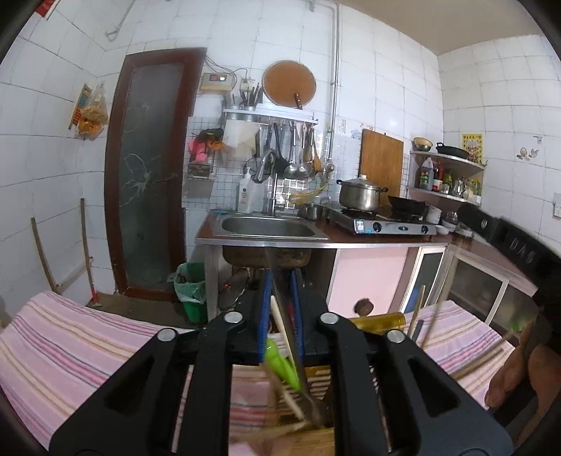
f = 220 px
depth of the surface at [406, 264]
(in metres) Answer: ~1.17 metres
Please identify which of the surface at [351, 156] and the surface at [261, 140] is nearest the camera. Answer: the surface at [261, 140]
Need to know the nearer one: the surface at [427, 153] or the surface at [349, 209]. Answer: the surface at [349, 209]
